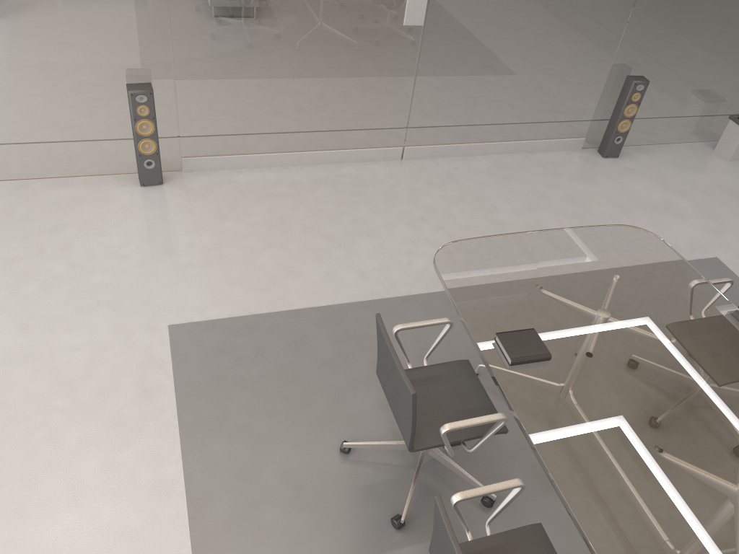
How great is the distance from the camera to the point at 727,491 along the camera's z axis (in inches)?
87.2

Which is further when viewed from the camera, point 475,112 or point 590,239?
point 475,112

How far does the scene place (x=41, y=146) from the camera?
424cm

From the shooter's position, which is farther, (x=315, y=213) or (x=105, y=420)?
(x=315, y=213)

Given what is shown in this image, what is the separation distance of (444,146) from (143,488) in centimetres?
352

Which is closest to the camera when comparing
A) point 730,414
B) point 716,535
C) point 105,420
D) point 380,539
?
point 716,535

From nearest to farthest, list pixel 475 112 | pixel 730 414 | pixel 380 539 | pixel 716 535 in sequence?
1. pixel 716 535
2. pixel 730 414
3. pixel 380 539
4. pixel 475 112

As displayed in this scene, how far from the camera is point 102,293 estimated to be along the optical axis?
3.62 m

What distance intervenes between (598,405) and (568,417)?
15 cm

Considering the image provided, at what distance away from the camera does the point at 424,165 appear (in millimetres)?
5142

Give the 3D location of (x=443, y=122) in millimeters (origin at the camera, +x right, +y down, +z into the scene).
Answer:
(585, -1219, 5065)

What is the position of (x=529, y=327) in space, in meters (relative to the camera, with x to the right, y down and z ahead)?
(0.68, 0.21, 2.74)

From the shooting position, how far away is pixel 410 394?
230 cm

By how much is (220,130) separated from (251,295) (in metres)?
1.44

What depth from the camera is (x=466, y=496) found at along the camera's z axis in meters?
2.17

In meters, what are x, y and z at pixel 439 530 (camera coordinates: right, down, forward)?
(0.22, 0.80, 2.02)

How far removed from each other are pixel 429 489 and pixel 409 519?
7.0 inches

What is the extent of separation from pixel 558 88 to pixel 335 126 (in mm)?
1873

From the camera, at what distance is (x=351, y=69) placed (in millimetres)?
4539

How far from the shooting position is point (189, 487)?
9.10 feet

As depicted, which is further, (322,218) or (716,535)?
(322,218)

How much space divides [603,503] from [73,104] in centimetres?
384

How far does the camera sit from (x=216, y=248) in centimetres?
404
